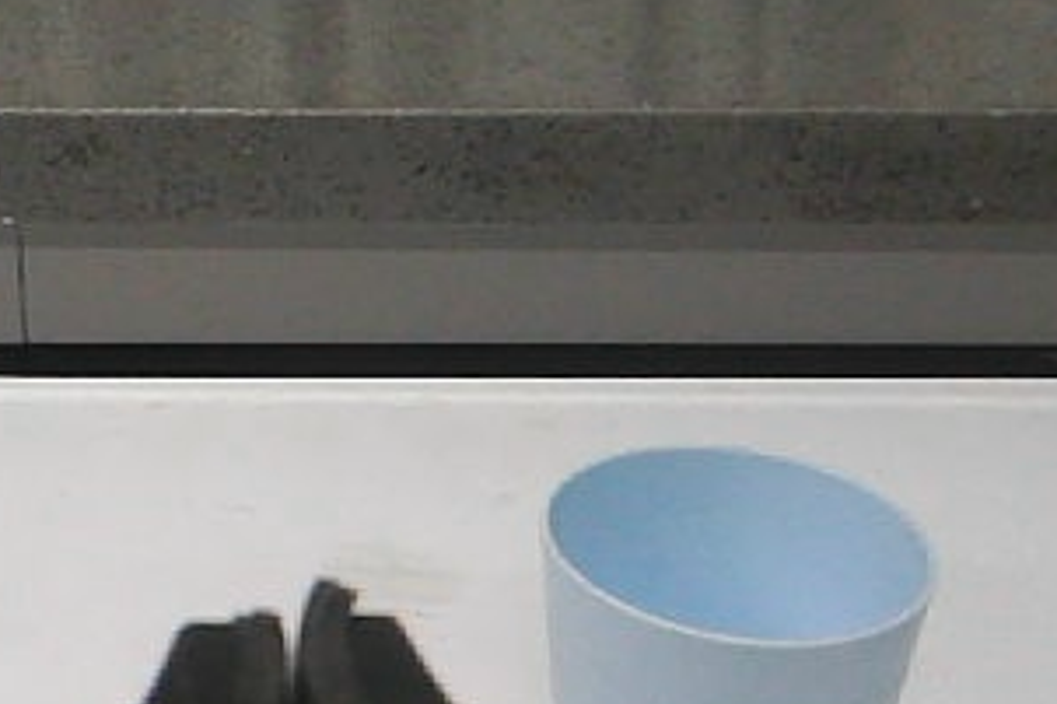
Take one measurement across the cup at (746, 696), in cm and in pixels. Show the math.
Real size ≈ 6.6 cm
Edges: (554, 696), (897, 696)
Apparent size = 897 - 554 = 343 px
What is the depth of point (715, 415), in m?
0.57
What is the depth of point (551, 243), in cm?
58.0
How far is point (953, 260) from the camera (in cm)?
58.3
